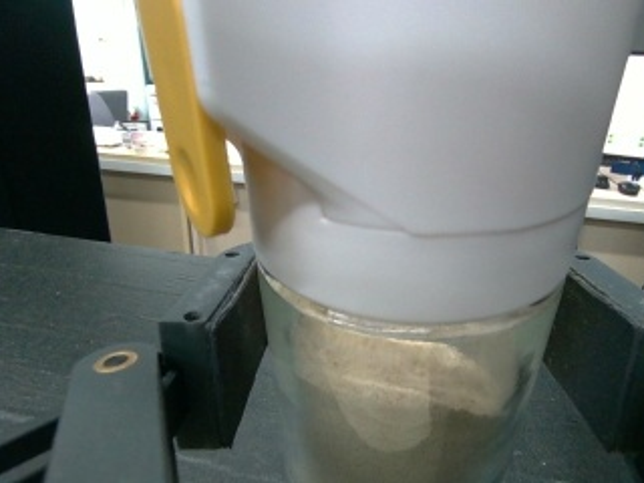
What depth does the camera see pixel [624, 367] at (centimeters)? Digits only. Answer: 7.0
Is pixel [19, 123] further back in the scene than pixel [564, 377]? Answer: yep
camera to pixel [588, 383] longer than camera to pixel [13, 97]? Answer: nope
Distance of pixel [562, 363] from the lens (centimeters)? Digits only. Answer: 8.7
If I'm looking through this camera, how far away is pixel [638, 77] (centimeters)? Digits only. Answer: 159.9
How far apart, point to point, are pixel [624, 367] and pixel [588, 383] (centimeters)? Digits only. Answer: 1.1
